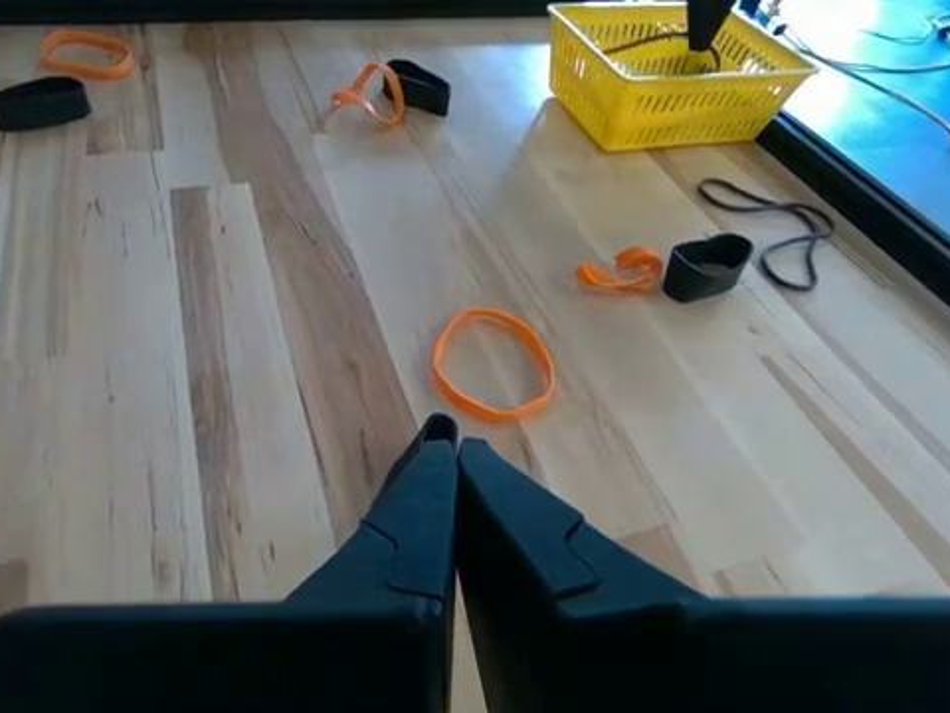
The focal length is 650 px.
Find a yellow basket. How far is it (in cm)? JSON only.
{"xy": [640, 98], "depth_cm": 39.3}
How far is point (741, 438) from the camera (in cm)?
28.0
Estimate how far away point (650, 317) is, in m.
0.325
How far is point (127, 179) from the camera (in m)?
0.356
